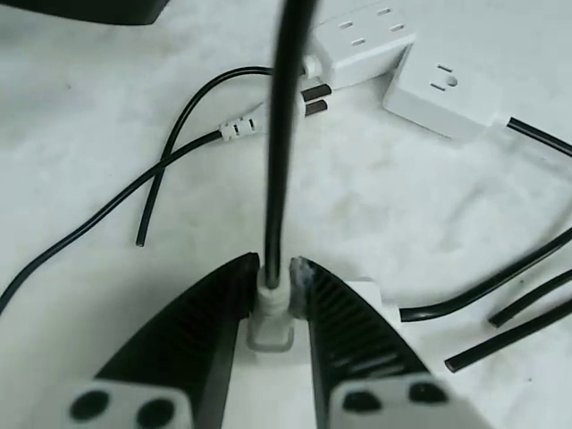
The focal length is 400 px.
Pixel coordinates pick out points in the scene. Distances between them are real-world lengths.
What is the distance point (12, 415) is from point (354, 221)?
147 millimetres

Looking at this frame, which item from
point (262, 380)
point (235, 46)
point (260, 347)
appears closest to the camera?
point (260, 347)

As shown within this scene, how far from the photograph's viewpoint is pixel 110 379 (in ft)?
0.269

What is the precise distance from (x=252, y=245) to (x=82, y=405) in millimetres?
103

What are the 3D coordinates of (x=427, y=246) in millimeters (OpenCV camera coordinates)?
(64, 16, 178)

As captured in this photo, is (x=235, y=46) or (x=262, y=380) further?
(x=235, y=46)

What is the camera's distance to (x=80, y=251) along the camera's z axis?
16.3cm

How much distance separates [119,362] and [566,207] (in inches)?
7.93

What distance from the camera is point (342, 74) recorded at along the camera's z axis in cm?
19.5

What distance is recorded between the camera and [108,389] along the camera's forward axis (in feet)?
0.249

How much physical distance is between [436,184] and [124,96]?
0.155m

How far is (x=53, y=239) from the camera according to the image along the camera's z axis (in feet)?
0.537

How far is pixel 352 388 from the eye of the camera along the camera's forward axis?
0.079 metres

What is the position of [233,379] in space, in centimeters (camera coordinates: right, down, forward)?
(-1.7, 6.3, 15.0)

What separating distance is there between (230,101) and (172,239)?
0.077 meters

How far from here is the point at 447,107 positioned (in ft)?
0.611

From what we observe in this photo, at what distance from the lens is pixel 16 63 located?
0.200m

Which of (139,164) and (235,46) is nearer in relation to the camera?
(139,164)

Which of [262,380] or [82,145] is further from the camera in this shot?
[82,145]

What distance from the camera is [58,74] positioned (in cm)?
19.9

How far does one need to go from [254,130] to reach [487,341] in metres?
0.132

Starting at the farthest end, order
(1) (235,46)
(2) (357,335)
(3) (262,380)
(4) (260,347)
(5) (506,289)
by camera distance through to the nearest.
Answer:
1. (1) (235,46)
2. (5) (506,289)
3. (3) (262,380)
4. (4) (260,347)
5. (2) (357,335)

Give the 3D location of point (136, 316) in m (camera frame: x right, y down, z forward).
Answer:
(-0.055, 0.041, 0.155)
